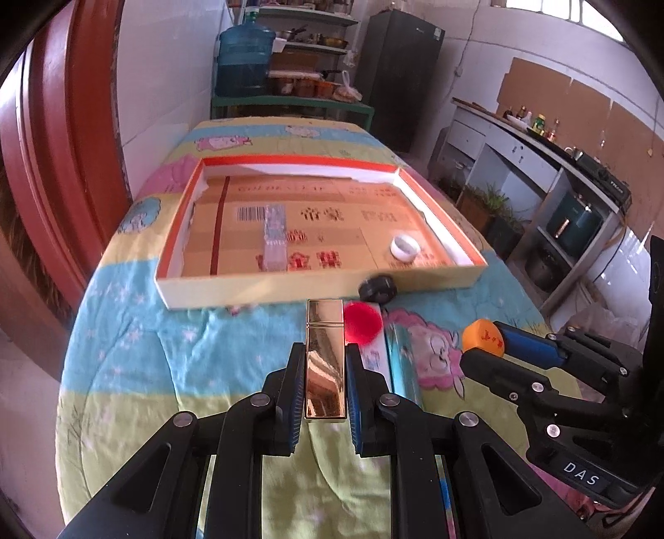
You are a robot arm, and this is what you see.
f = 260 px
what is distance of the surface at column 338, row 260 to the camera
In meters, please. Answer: It's 0.236 m away.
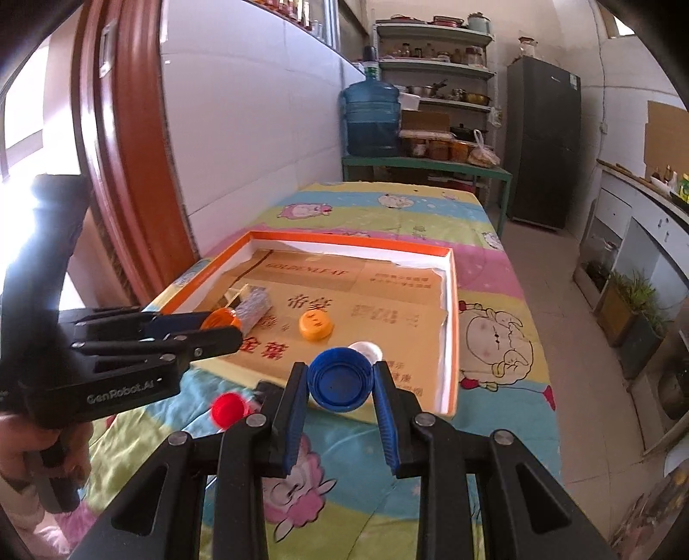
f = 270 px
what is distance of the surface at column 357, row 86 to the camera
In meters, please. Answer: It's 0.909 m away.
